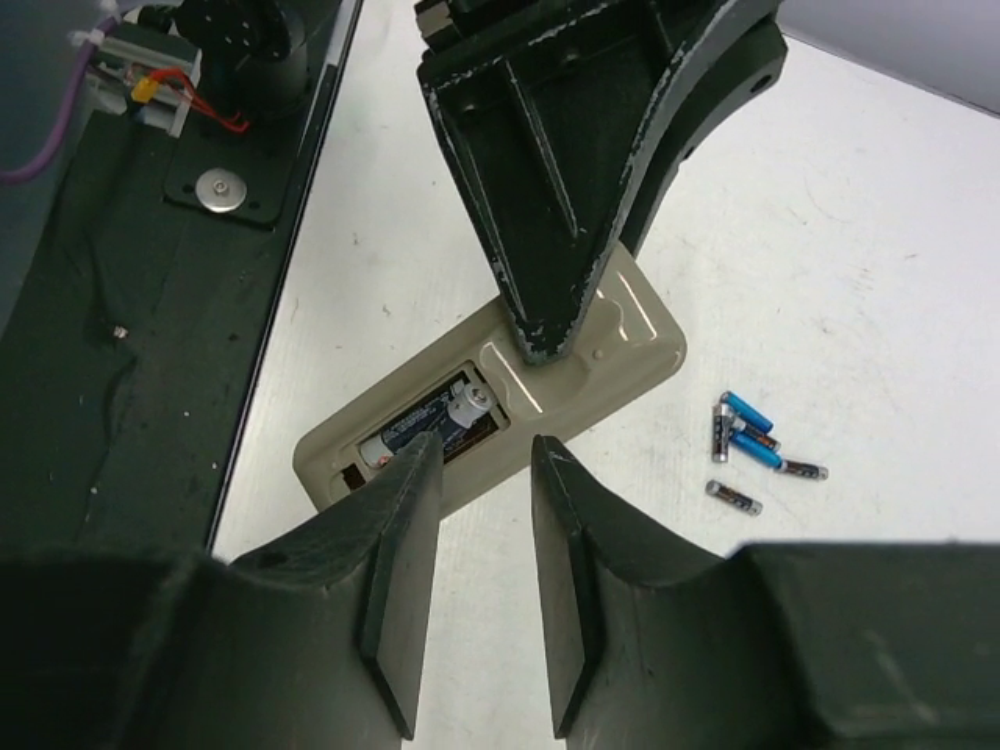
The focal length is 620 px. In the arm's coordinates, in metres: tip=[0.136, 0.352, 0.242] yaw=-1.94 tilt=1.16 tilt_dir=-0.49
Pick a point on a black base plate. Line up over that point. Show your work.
Black base plate: pixel (157, 313)
Where the gripper would land: (453, 467)
Gap right in the picture: about -0.139 m
Gap up in the picture: about 0.110 m
Picture right, in the arm's axes = (cos(yaw), sin(yaw)) = (cos(-1.94), sin(-1.94)) = (-0.361, -0.933)
Picture up, in the arm's axes = (-sin(yaw), cos(yaw)) = (0.933, -0.361)
Move = gap right * picture right + gap up * picture up = -0.139 * (-0.361, -0.933) + 0.110 * (0.933, -0.361) = (0.153, 0.090) m
Goal = tip + move = (0.136, 0.352) + (0.153, 0.090) = (0.289, 0.442) m
Distance to move = sqrt(0.153^2 + 0.090^2) = 0.178 m
Already lined up (within 0.02 m)? 0.178 >= 0.02, so no
